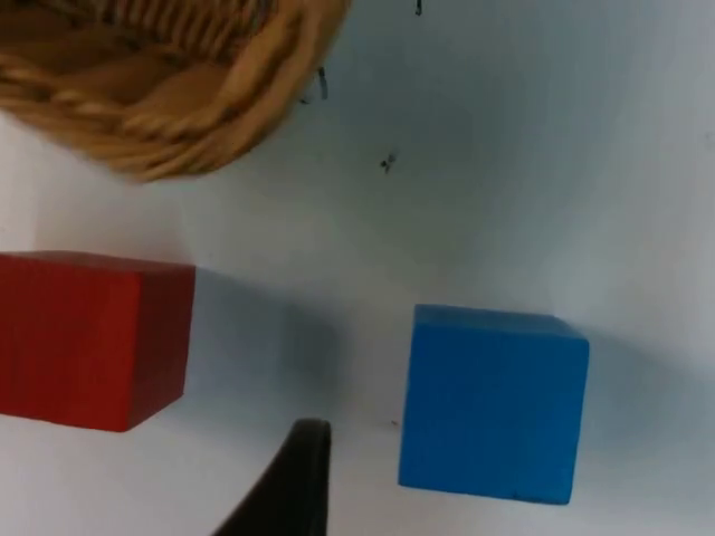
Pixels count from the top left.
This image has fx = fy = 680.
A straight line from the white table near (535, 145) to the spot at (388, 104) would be 5.4 cm long.
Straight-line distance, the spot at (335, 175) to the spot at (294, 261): 3.5 cm.
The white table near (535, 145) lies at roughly 23.9 cm from the camera.
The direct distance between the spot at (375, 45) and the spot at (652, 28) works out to 9.4 cm.
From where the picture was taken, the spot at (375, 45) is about 24.2 cm away.
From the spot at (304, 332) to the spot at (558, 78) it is 12.6 cm.
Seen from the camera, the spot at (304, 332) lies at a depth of 25.0 cm.
